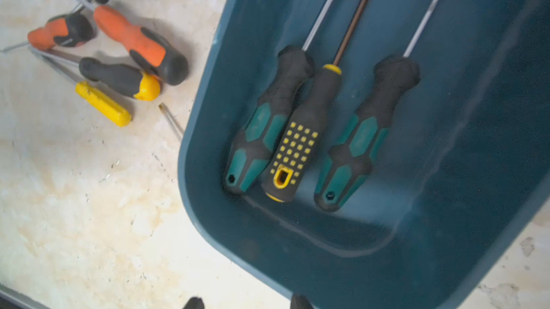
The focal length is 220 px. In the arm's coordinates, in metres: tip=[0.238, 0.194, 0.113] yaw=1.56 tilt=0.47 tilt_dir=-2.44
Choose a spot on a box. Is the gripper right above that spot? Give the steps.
Box: at (451, 168)
Going straight down, the gripper lands at: (285, 224)
Gap right in the image ≈ 0.102 m
Gap up in the image ≈ 0.048 m
Image right, in the arm's axes = (cos(yaw), sin(yaw)) = (cos(1.56), sin(1.56)) = (0.011, 1.000)
Image up, in the arm's axes = (-sin(yaw), cos(yaw)) = (-1.000, 0.011)
Move = gap right × image right + gap up × image up = 0.102 × (0.011, 1.000) + 0.048 × (-1.000, 0.011) = (-0.047, 0.103) m
Target = tip + move = (0.238, 0.194) + (-0.047, 0.103) = (0.191, 0.297) m
Length of the move = √((-0.047)² + 0.103²) = 0.113 m
Lined up (within 0.02 m)? 0.113 ≥ 0.02, so no
